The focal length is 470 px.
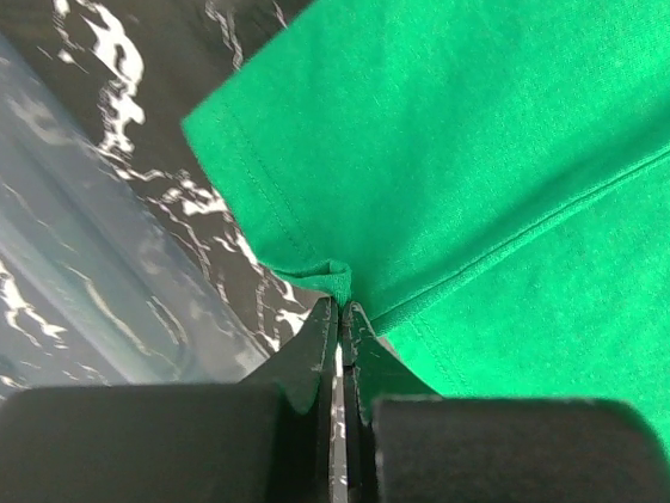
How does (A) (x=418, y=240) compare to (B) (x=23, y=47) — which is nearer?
(A) (x=418, y=240)

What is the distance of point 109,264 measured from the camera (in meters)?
0.225

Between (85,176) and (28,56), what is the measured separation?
0.051m

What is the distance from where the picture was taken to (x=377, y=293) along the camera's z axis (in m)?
0.165

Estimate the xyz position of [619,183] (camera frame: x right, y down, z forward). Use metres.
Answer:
(0.099, -0.024, 0.158)

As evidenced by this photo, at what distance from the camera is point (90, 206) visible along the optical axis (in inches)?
8.40

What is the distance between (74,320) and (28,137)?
9.4 centimetres

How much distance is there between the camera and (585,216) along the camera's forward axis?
0.165 meters

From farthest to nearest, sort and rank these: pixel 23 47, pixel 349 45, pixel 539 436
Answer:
pixel 23 47
pixel 349 45
pixel 539 436

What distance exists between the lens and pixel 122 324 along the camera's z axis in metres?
0.239

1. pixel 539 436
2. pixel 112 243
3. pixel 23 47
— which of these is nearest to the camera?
pixel 539 436

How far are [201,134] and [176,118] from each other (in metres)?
0.029

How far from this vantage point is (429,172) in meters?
0.158

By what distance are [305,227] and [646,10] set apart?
0.128 meters

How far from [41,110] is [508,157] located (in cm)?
19.0

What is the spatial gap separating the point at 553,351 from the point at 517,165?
3.14 inches

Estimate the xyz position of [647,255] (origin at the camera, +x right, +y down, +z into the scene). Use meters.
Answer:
(0.116, 0.001, 0.168)

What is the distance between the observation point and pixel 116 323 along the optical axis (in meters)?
0.239

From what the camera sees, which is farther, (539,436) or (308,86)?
(308,86)

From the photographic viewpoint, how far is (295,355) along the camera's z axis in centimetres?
9.8

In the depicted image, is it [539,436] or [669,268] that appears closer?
[539,436]

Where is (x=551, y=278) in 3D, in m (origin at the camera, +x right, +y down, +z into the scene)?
(0.082, 0.010, 0.174)

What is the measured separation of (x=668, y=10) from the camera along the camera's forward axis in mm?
140
